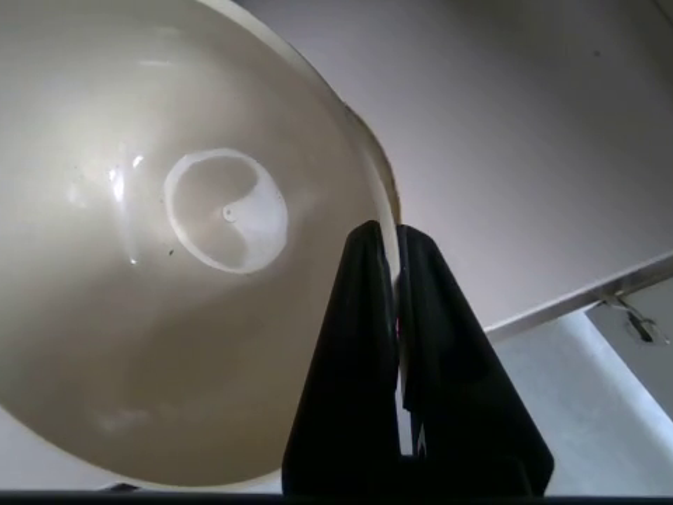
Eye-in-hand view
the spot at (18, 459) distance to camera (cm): 24
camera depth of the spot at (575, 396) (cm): 52
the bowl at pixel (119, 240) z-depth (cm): 18
